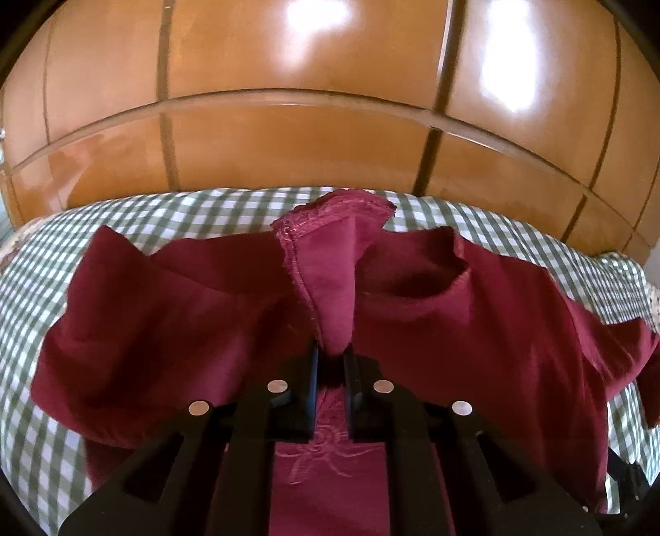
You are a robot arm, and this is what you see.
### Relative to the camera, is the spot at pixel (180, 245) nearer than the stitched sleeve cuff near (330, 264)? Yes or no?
no

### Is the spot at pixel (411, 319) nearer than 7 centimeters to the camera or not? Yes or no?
no

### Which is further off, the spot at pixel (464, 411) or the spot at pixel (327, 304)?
the spot at pixel (327, 304)

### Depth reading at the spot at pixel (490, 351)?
approximately 15.9 centimeters

